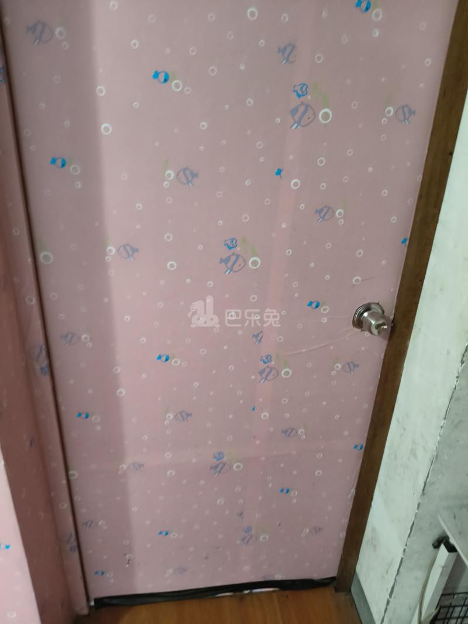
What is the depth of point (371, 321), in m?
0.982
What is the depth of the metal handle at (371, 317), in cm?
101.0
